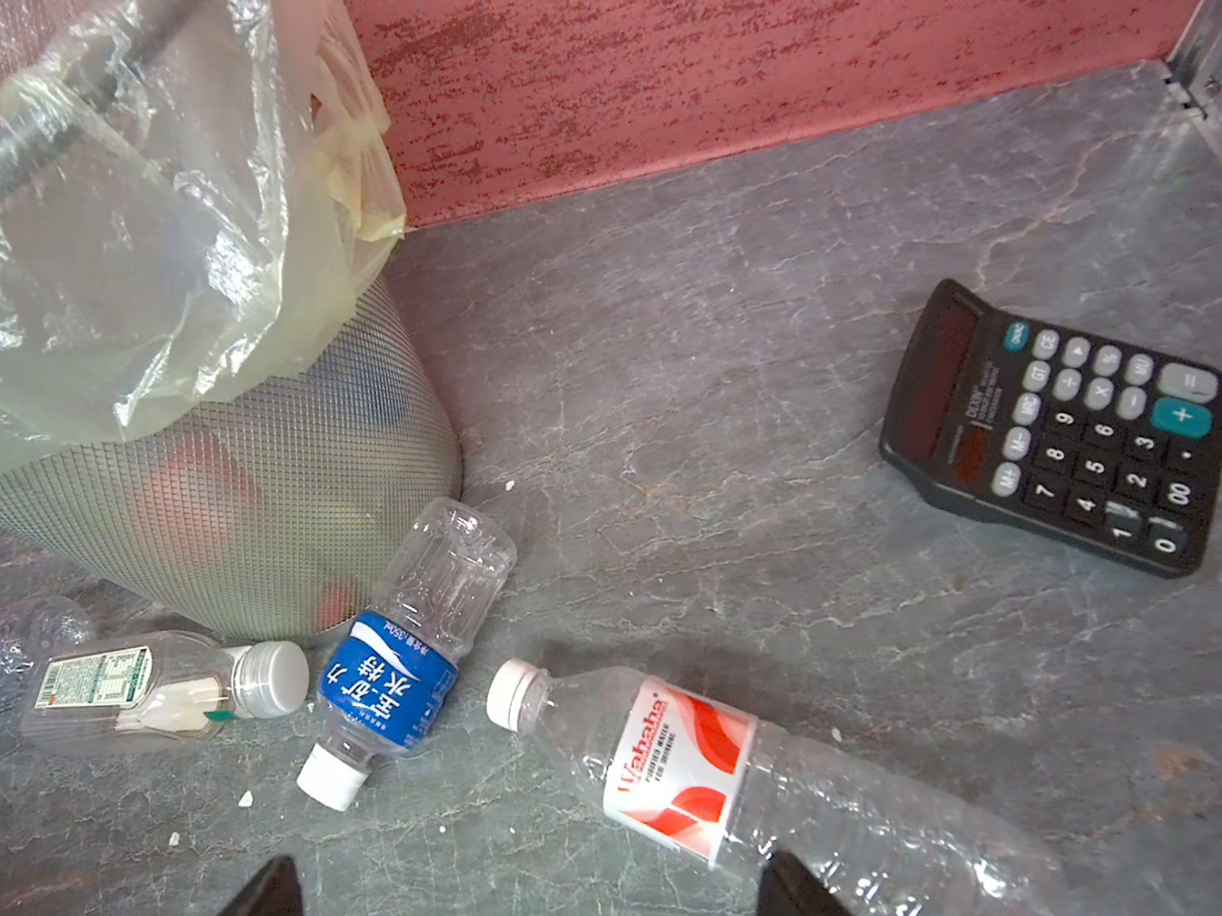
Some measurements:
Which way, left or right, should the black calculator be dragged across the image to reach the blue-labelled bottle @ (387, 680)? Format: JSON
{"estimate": "left"}
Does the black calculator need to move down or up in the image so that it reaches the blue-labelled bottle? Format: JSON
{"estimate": "down"}
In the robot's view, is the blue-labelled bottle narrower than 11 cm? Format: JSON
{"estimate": true}
